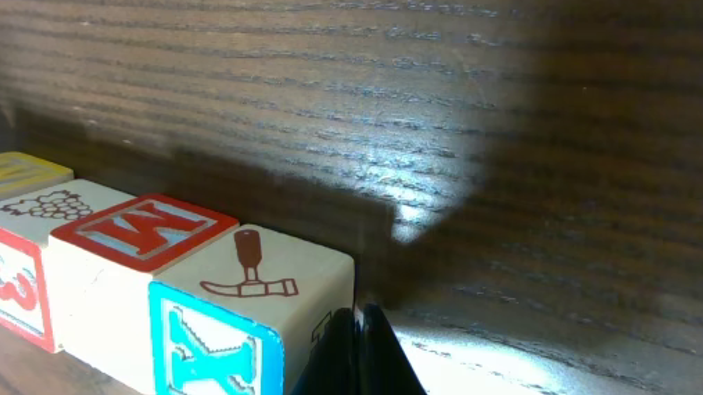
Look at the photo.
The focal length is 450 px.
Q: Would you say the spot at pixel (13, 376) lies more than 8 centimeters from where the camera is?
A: Yes.
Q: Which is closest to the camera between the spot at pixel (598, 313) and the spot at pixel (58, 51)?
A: spot at pixel (598, 313)
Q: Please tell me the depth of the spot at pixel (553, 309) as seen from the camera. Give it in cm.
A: 8.6
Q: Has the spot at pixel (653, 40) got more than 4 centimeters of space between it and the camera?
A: Yes.
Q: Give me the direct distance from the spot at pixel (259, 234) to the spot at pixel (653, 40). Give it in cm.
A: 8.3
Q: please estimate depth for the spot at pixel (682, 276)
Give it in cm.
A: 7.5
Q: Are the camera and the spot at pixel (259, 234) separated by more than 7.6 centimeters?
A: Yes.
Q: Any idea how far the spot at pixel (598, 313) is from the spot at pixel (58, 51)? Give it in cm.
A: 14.4
